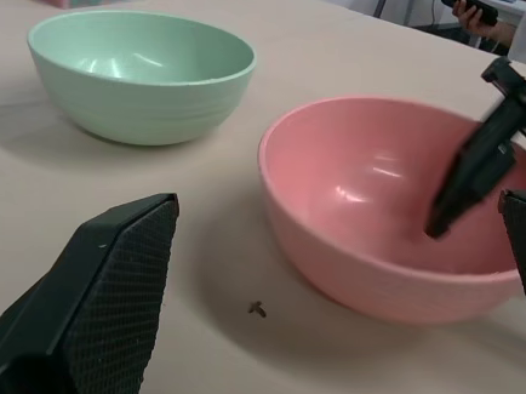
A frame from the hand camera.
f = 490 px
true width of the green bowl near 127,56 ... 11.5 cm.
far object the pink bowl near 353,167 vs the green bowl near 127,56 ... The green bowl.
the green bowl near 127,56 → the pink bowl near 353,167 length ... 20.0 cm.
